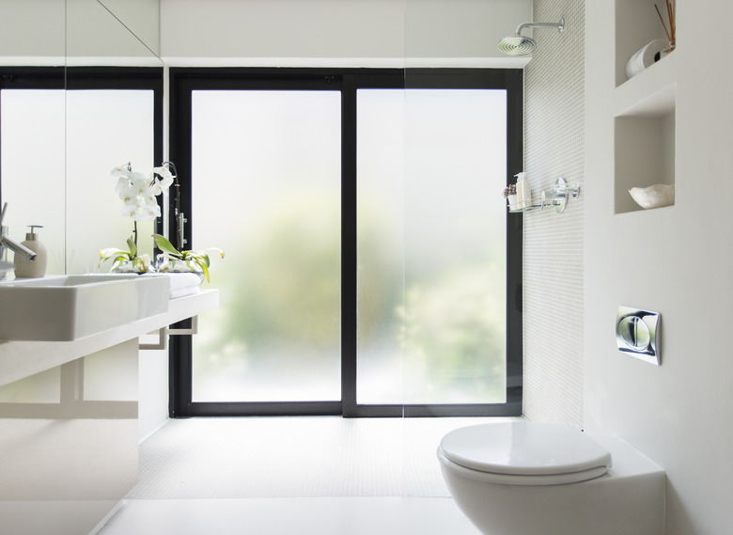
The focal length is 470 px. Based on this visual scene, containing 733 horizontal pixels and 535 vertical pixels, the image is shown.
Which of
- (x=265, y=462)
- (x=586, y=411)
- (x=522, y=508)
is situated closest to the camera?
(x=522, y=508)

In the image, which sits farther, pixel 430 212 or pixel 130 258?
pixel 130 258

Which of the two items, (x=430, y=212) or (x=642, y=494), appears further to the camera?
(x=430, y=212)

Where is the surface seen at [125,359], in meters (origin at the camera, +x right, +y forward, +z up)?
(-1.03, 2.02, -0.39)

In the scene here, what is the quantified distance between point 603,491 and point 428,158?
134 cm

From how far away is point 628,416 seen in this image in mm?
1541

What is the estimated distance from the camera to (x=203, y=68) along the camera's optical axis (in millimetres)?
3016

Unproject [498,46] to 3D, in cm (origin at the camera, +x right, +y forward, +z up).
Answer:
(53, 190, 89)

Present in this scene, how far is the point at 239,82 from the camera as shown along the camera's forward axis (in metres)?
3.06

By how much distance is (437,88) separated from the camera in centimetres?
197

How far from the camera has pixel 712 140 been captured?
3.79 feet

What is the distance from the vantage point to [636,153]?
161 cm

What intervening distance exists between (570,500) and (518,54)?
5.29 ft

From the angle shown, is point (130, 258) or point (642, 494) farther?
point (130, 258)

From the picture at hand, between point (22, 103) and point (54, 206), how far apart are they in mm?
386

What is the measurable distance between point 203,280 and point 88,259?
2.79ft

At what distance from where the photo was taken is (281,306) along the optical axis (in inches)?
121

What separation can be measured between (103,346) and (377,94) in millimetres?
2210

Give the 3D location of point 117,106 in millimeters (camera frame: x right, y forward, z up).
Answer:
(-1285, 2445, 831)

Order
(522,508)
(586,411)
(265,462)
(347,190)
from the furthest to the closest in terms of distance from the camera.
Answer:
(347,190), (265,462), (586,411), (522,508)

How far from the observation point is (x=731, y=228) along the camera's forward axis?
1.09m

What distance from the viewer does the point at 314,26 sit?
282 centimetres

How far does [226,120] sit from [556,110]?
2059mm
